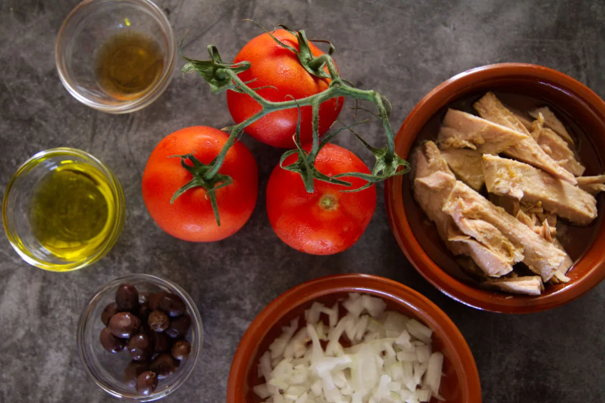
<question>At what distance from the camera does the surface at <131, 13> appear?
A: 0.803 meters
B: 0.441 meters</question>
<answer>B</answer>
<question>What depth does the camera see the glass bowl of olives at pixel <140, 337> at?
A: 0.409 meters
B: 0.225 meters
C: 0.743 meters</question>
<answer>A</answer>
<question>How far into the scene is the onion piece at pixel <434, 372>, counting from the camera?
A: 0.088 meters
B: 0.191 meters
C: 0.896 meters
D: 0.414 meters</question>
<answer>D</answer>
